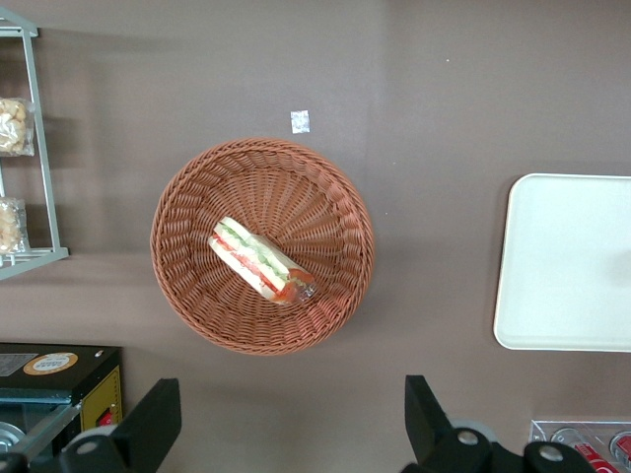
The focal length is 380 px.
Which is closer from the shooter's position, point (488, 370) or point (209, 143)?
point (209, 143)

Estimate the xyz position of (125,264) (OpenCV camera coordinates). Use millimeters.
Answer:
(-285, 34, 564)

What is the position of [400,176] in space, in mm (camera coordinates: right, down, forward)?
(117, -92, 542)

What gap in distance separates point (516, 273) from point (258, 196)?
39.3 centimetres

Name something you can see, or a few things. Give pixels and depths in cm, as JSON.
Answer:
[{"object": "round reddish-brown woven wicker basket", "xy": [188, 188], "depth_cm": 49.9}]

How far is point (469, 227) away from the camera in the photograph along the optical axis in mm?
555

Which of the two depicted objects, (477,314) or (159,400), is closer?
(159,400)

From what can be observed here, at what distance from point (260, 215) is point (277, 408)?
31.1cm

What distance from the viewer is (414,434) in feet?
0.432

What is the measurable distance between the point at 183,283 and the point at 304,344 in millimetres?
189

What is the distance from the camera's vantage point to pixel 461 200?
21.57 inches

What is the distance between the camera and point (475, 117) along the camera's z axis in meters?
0.527

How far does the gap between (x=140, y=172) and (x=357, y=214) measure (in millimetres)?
312

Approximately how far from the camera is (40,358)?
0.535 metres

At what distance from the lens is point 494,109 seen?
1.721 ft

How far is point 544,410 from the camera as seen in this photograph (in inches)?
23.99

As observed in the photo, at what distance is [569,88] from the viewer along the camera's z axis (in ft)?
1.704

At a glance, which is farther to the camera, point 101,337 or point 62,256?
point 101,337
